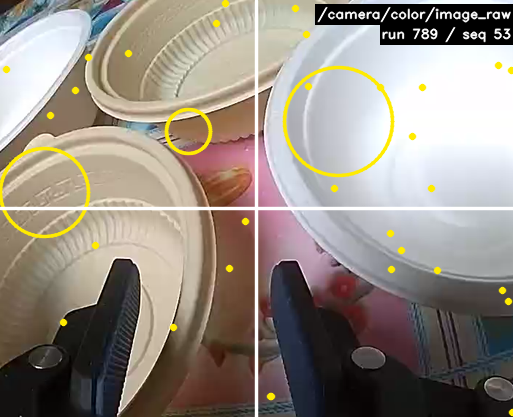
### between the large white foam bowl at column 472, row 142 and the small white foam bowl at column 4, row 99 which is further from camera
The small white foam bowl

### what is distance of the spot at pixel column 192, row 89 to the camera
About 9.6 inches

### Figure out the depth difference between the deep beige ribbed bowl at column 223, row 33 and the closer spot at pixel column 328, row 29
About 4.3 inches

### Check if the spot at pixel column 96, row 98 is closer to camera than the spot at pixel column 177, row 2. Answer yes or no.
Yes

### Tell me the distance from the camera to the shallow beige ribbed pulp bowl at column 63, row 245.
About 7.6 inches

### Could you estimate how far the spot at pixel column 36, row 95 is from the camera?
About 11.4 inches

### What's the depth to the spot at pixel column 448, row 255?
About 5.6 inches

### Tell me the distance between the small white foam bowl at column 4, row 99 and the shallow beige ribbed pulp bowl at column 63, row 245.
About 6.5 inches

